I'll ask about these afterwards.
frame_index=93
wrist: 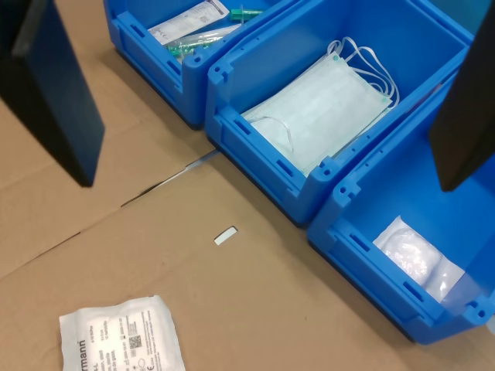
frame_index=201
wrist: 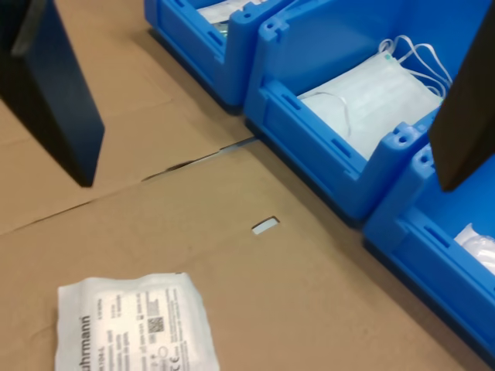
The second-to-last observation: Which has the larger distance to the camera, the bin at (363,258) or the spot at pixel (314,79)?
The more distant is the spot at pixel (314,79).
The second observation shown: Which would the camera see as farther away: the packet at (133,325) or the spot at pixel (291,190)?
Looks like the spot at pixel (291,190).
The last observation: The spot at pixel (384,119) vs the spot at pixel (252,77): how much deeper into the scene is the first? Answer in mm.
Something like 65 millimetres.
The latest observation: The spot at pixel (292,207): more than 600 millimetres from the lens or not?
no
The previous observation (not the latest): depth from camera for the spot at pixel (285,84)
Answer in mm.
It's 567 millimetres away.
